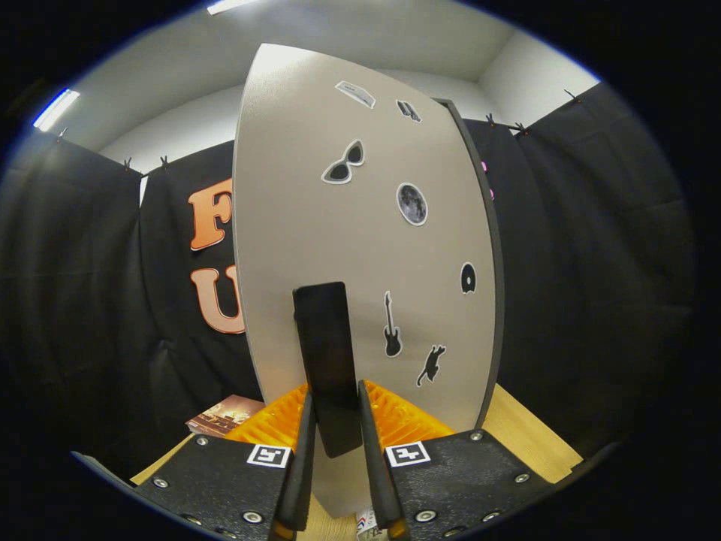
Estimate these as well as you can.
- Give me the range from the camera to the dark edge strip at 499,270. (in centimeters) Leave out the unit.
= 33.6
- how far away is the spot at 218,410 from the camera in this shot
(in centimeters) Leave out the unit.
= 53.6
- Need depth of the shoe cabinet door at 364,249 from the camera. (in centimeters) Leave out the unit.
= 19.7
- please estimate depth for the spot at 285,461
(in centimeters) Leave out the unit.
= 5.8
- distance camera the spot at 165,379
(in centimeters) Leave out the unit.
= 68.9
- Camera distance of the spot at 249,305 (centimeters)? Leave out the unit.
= 13.4
